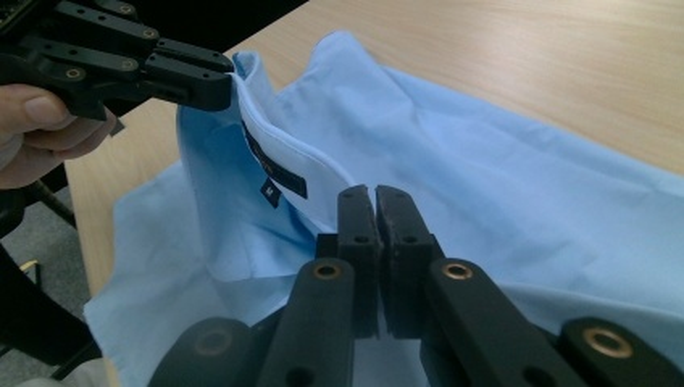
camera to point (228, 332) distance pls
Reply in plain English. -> It's about 55 mm away.
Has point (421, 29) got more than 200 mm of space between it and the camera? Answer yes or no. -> Yes
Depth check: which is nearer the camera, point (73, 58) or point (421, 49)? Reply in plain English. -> Should be point (73, 58).
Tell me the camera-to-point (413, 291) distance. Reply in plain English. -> Approximately 79 mm.
